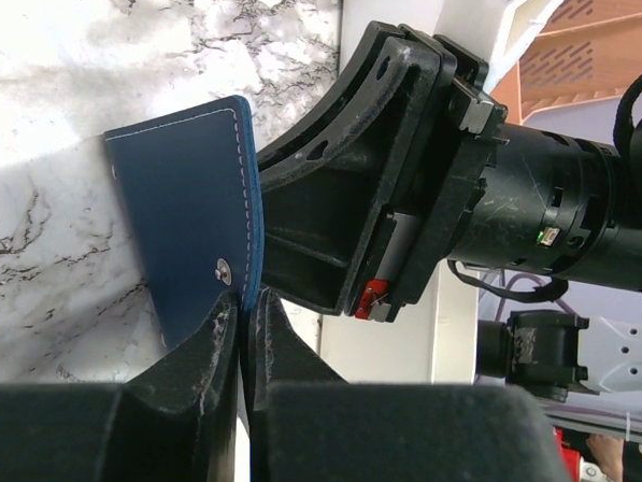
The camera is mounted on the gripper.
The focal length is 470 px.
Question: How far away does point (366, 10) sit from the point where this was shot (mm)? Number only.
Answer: 327

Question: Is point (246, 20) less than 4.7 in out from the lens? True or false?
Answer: False.

